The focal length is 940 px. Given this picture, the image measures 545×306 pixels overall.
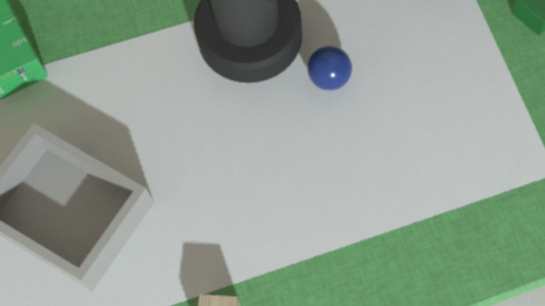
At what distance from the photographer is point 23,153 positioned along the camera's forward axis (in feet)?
2.624

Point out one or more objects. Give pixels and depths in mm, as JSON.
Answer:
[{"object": "ball", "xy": [329, 68], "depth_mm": 808}, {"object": "tray", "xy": [61, 205], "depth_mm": 813}]

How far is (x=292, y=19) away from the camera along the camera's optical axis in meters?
0.830

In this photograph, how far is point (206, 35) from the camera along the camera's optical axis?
829 mm

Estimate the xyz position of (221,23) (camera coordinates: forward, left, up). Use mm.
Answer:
(800, 43, 109)

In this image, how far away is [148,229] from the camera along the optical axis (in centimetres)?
80.4

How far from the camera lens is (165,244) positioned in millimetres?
799

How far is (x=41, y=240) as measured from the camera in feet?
2.635

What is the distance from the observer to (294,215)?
801 millimetres

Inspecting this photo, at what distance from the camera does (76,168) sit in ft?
2.706
